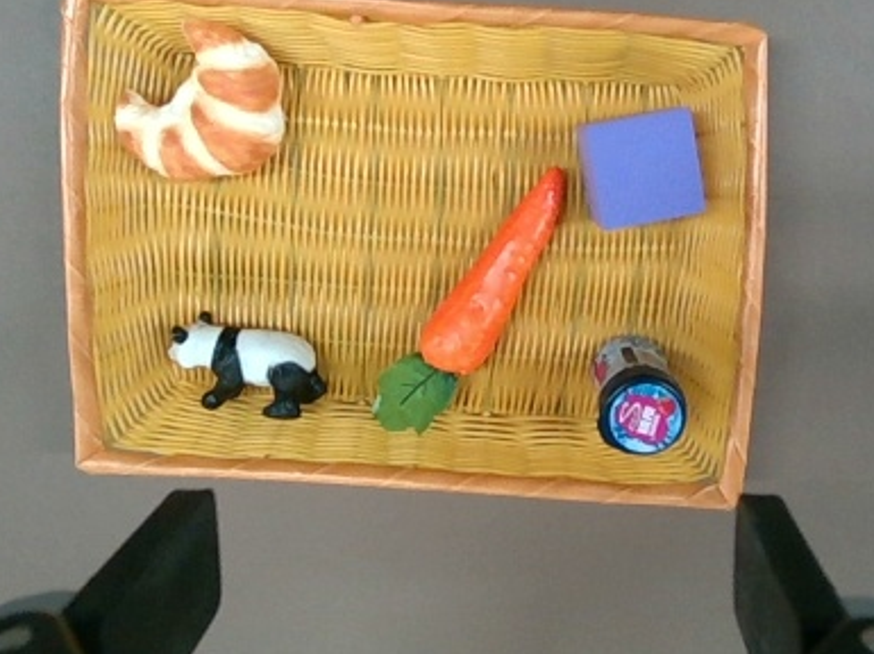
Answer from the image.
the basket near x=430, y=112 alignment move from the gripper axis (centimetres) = left: 5.4 / up: 9.1
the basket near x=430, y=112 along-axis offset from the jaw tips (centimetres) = 39.8
